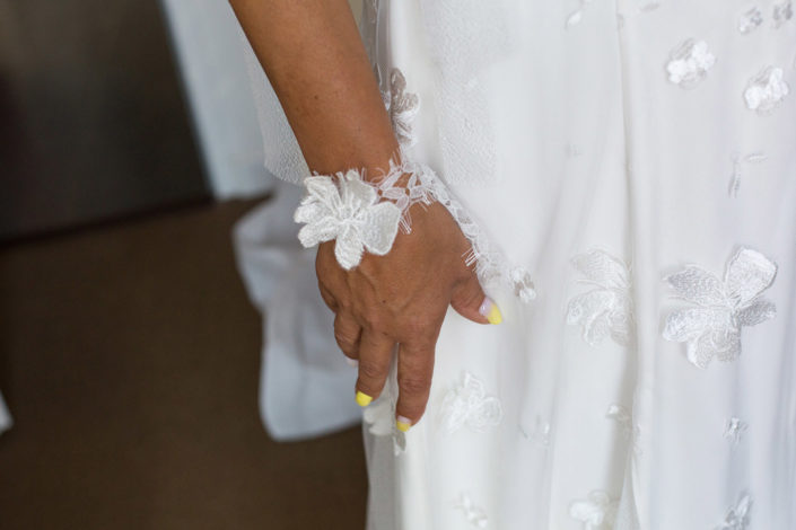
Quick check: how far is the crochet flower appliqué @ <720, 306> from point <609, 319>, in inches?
3.4 in
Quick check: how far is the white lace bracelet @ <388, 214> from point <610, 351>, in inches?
8.5 in
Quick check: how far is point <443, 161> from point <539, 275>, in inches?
4.7 in
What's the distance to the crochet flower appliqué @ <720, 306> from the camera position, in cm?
91.6 cm
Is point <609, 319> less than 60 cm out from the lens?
no
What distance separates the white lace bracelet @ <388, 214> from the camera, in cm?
89.2 cm
